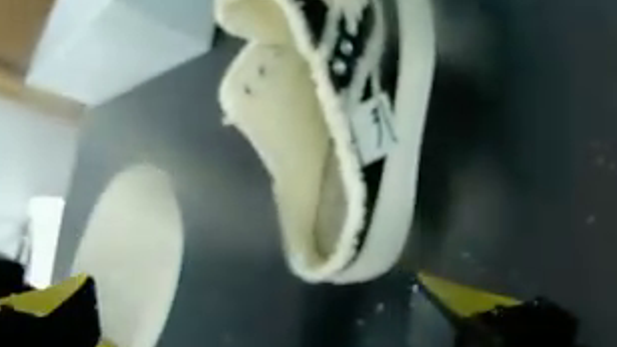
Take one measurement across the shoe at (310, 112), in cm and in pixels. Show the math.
Actual size ≈ 13.5 cm
Edges: (226, 117), (426, 107)
Size in the image = √((426 - 226)² + (117 - 107)²) = 200 px
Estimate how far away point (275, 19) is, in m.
0.26
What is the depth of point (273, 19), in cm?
26.1
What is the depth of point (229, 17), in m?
0.26
